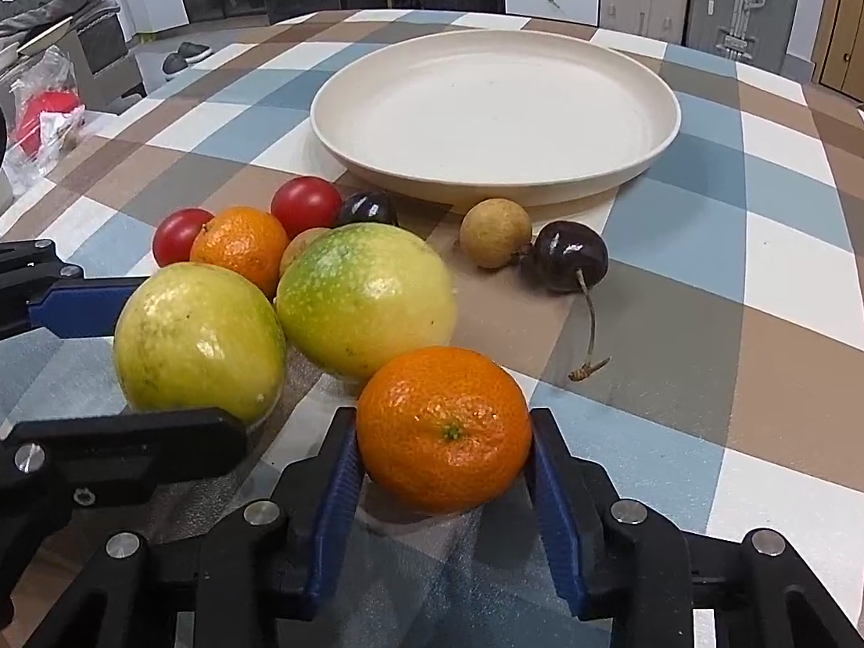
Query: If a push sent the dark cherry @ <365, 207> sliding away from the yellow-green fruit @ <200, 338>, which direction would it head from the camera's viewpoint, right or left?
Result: right
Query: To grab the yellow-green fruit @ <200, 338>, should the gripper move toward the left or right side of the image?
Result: left
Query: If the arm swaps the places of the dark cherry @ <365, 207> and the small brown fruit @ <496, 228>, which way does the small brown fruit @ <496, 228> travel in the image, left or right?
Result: left
